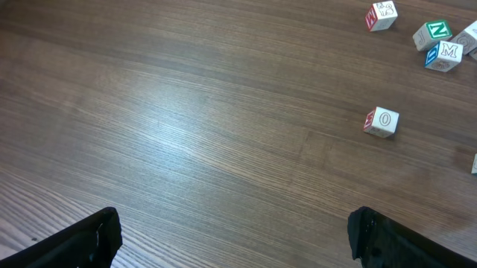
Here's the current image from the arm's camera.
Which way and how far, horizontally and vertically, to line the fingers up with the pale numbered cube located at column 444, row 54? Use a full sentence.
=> In the plane at right angles to the fingers, the tool must move to align with the pale numbered cube located at column 444, row 54 by 30.3 cm right and 2.3 cm up.
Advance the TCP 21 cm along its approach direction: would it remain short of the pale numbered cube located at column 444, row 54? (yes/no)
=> yes
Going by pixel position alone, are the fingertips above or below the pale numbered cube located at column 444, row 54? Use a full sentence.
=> The fingertips appear below the pale numbered cube located at column 444, row 54 in the photo.
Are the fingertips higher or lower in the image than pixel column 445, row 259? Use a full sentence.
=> In the image, the fingertips appear higher than pixel column 445, row 259.
